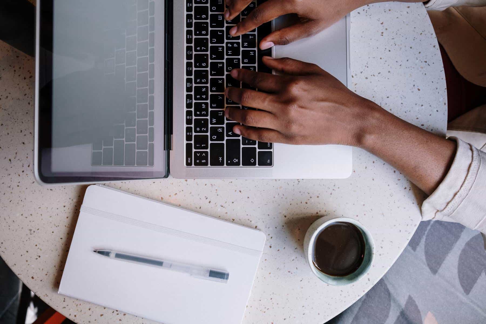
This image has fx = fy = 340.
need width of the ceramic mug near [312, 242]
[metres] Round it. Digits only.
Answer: 0.08
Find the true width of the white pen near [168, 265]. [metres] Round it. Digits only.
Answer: 0.01
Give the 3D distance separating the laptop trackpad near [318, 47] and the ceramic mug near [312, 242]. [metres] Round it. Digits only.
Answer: 0.22
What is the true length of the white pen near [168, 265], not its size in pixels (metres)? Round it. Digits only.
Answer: 0.16
